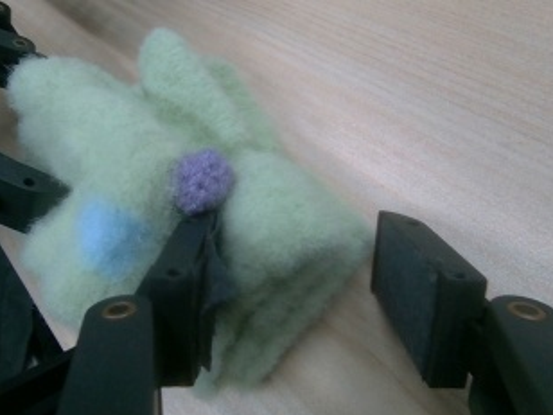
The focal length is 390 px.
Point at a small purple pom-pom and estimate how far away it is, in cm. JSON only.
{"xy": [205, 176], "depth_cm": 8.8}
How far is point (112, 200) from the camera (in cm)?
9.2
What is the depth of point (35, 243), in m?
0.100
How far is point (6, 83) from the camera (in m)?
0.151
